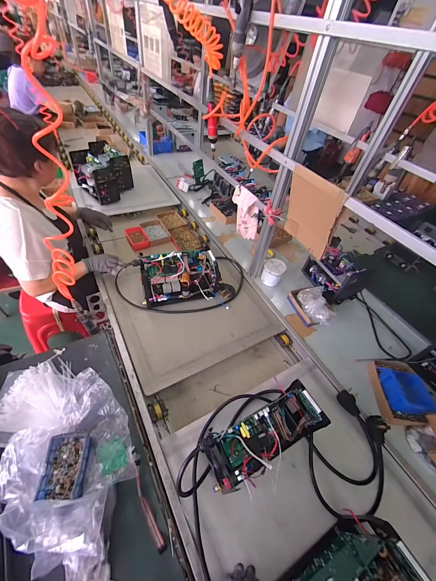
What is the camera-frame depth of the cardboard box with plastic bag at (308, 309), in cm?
104.5
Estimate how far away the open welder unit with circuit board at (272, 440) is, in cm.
63.3
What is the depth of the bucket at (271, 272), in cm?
113.5
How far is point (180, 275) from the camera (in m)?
0.93
